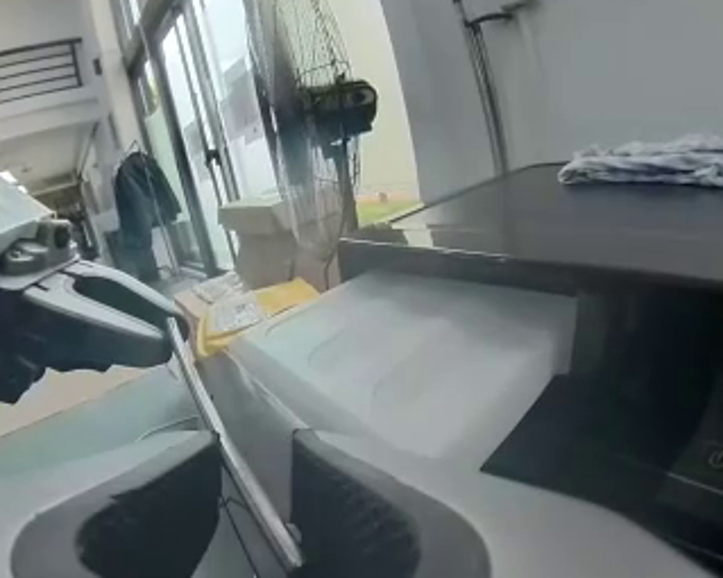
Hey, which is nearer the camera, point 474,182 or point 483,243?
The closer one is point 483,243.

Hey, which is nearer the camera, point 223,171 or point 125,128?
The closer one is point 223,171.

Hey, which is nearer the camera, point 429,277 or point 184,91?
The closer one is point 429,277.

